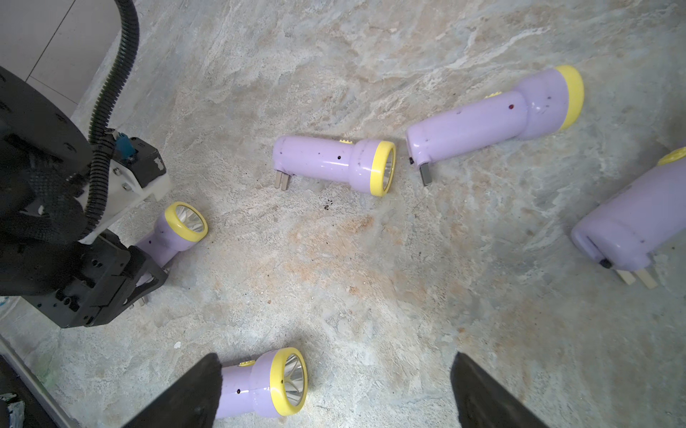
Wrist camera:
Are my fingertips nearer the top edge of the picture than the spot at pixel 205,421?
yes
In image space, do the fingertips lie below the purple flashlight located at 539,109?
yes
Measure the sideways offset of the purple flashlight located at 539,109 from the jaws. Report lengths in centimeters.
right 15.6
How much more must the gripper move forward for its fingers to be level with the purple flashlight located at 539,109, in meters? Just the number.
0.139
